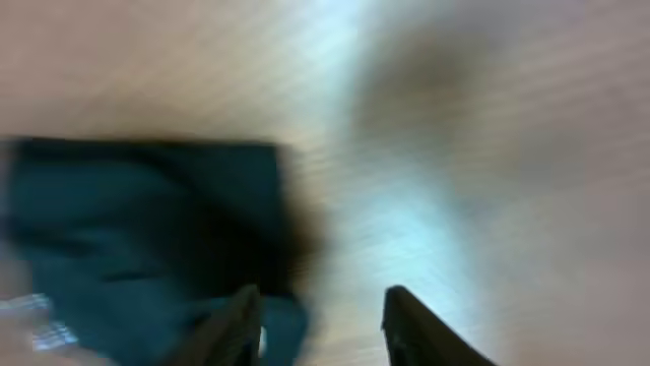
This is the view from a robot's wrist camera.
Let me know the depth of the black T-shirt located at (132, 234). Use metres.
0.209 m
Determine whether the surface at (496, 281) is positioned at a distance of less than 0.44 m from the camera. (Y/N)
Y
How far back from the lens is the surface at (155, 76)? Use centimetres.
20.5 cm
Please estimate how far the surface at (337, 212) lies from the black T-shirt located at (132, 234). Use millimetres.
132 mm
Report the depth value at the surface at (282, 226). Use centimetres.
22.9 cm
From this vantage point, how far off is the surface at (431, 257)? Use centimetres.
21.6 cm
